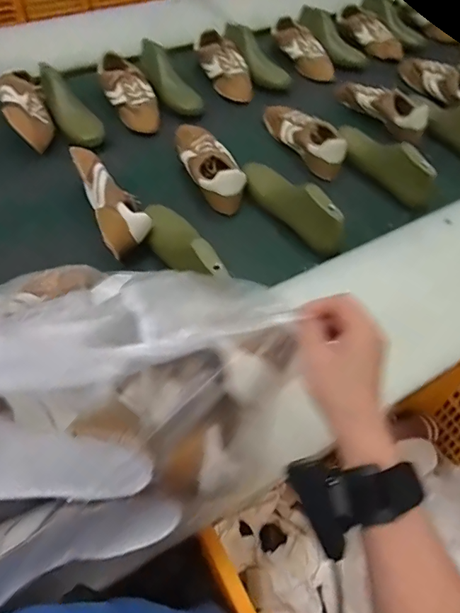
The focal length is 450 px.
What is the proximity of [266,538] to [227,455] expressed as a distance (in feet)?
1.668

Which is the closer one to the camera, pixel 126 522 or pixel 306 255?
pixel 126 522

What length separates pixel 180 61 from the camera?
1170mm

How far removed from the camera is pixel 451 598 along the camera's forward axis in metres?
0.267

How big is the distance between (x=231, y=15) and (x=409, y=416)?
132.2 cm

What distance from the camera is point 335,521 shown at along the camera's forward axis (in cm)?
32.2

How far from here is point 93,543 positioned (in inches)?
15.94

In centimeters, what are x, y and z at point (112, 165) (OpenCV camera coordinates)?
(-24.7, -29.5, 94.0)

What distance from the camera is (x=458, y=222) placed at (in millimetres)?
830

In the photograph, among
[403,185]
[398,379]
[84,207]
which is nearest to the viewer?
[398,379]

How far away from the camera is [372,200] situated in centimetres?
99.9

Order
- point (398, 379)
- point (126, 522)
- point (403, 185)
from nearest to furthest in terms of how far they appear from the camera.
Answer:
point (126, 522), point (398, 379), point (403, 185)

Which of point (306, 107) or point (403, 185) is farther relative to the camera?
point (306, 107)

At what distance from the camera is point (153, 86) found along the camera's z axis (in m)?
1.068

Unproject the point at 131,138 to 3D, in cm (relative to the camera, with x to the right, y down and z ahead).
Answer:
(-22.2, -37.7, 100.6)

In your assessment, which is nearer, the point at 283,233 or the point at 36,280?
the point at 36,280

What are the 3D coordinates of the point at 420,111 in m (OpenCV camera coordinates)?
(0.428, -0.439, 1.008)

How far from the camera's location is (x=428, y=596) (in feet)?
0.900

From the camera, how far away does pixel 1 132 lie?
3.184 ft

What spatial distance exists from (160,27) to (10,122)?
2.166 feet

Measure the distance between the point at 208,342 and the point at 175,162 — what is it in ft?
2.327

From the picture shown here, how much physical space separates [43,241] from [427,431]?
2.918 ft

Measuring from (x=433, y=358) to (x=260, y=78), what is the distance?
88.6 cm
